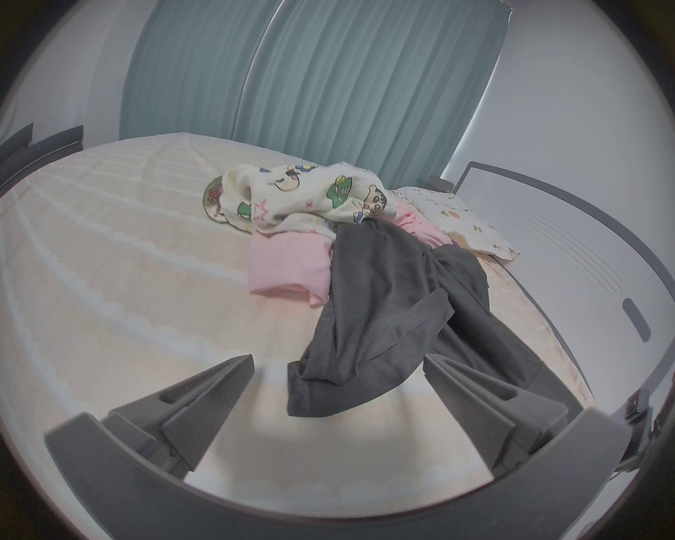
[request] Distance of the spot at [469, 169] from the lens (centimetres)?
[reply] 95.8 centimetres, roughly.
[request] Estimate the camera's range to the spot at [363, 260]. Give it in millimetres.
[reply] The camera is 184 millimetres from the spot at [363, 260].
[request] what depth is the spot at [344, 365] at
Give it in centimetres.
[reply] Close to 11.6 centimetres.
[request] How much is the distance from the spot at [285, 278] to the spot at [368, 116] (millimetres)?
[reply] Close to 1500 millimetres.
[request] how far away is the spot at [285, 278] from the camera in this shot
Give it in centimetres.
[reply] Roughly 14.9 centimetres.
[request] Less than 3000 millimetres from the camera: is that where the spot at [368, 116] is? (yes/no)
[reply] yes
